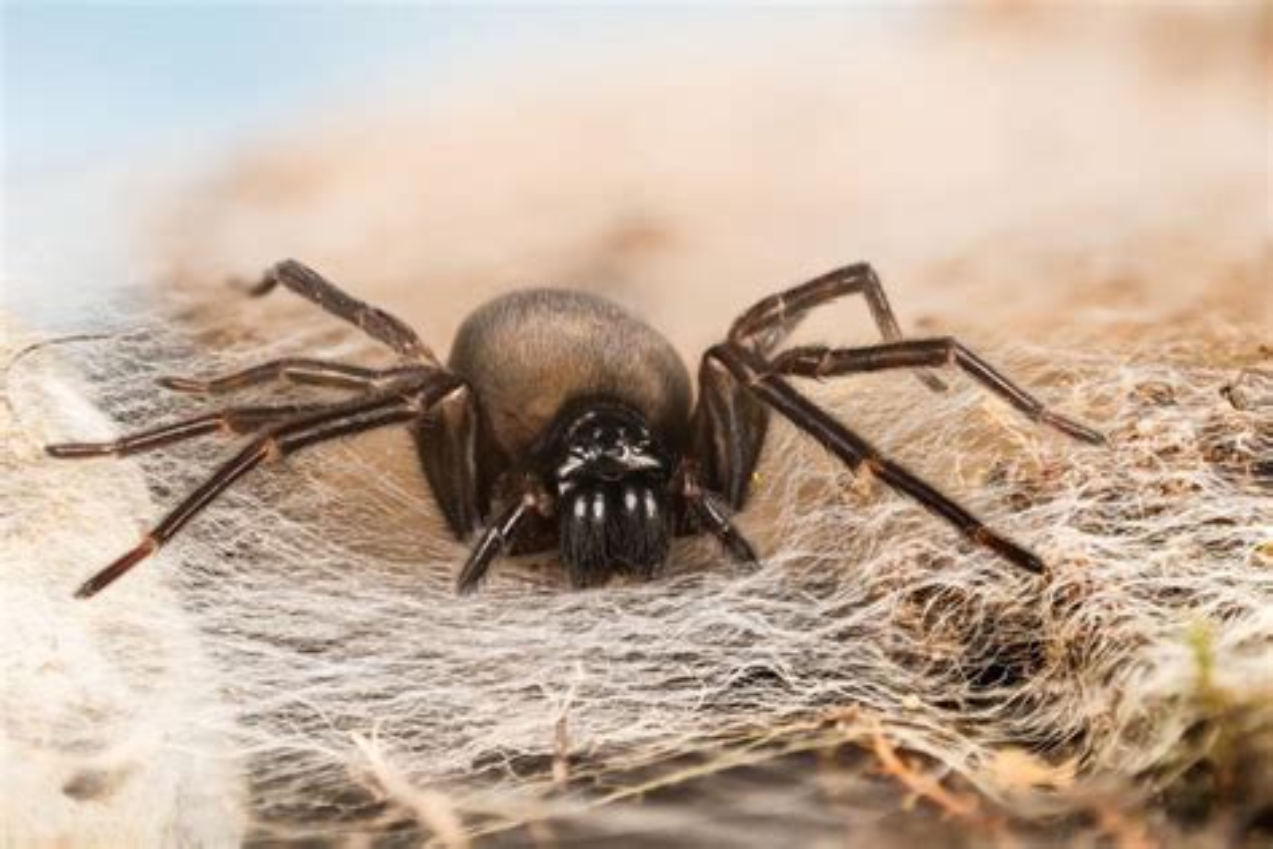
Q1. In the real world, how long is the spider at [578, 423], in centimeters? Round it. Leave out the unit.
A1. 3

